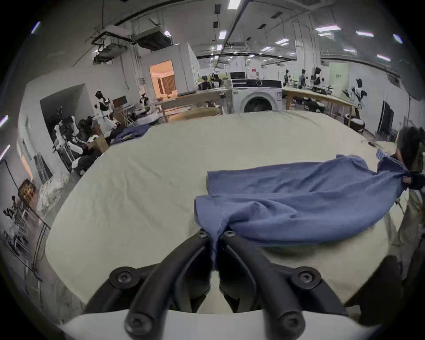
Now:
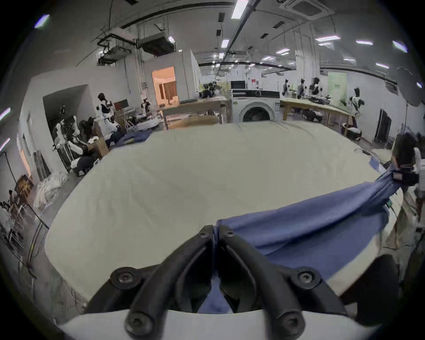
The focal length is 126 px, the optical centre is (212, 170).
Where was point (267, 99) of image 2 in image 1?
[269, 88]
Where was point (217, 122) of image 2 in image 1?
[218, 113]
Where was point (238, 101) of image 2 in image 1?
[239, 91]
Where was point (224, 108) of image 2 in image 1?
[224, 99]
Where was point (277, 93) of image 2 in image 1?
[279, 82]
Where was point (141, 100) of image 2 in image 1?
[139, 95]
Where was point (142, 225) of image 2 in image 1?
[139, 226]
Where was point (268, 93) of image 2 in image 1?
[269, 83]
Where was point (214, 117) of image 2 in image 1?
[215, 108]
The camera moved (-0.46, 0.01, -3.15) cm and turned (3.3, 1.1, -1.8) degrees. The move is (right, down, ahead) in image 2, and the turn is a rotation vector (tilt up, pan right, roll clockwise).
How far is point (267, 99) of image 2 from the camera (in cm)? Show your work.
Match in image 1: (269, 88)
Lens distortion: too large to triangulate
Depth: about 119.5 cm
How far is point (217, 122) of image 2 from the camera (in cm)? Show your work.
Match in image 1: (218, 113)
Lens distortion: small
With the camera's turn undone = (218, 113) rotated by (-3.3, -1.1, 1.8) degrees = (217, 122)
Shift in x = 217 - 217 = 0 px, too small to triangulate
Depth: about 157.8 cm
